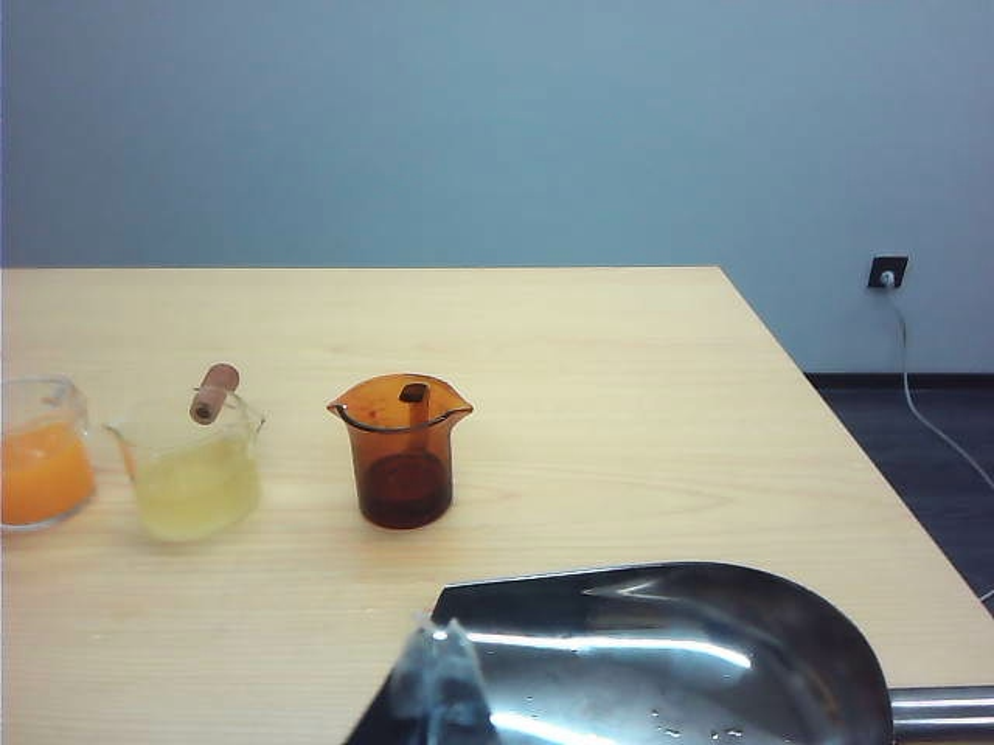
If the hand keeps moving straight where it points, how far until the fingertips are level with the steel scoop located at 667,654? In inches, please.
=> 3.9 inches
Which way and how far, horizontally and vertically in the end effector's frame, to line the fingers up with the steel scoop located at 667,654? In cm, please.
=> right by 6.4 centimeters, then down by 13.5 centimeters
